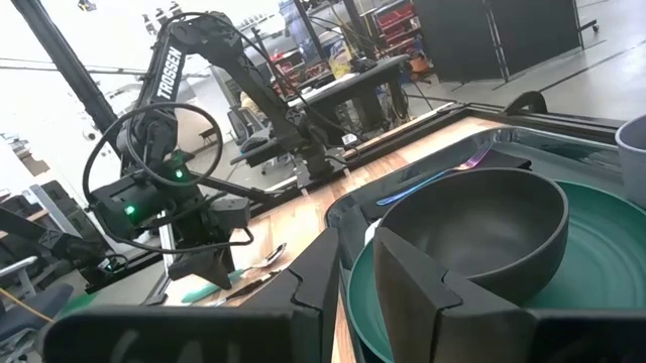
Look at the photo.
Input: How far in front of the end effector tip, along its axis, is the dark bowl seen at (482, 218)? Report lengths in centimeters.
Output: Approx. 19.6 centimeters.
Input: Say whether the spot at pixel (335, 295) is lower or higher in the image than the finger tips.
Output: Lower.
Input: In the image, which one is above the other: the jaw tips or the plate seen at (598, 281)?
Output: The jaw tips.
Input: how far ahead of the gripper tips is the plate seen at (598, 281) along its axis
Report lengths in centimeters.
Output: Approx. 11.3 centimeters.
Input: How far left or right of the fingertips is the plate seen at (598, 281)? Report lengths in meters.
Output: Right: 0.200 meters.
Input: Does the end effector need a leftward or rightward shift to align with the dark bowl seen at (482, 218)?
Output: Right.
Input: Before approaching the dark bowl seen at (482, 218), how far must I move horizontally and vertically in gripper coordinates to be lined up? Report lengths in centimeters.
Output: Right: 14.6 centimeters, down: 9.0 centimeters.
